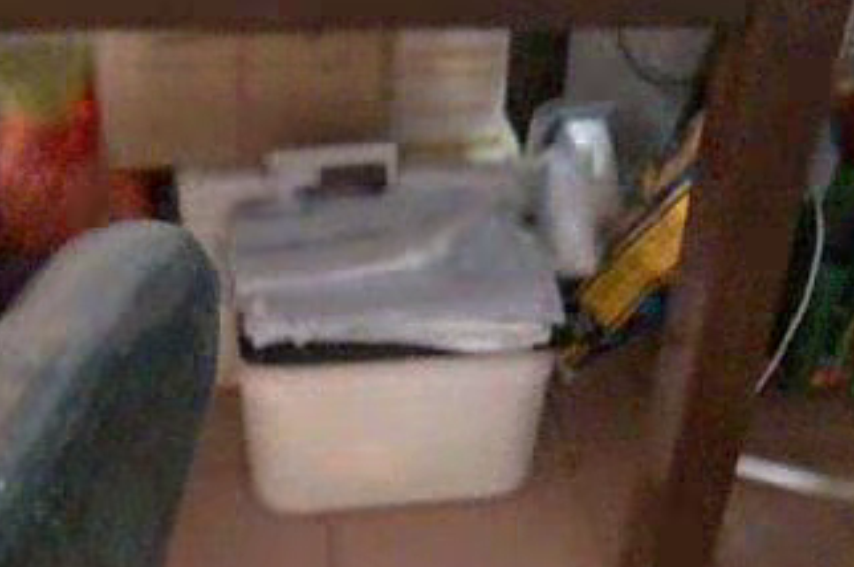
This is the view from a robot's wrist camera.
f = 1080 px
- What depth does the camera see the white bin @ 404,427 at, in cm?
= 102.8
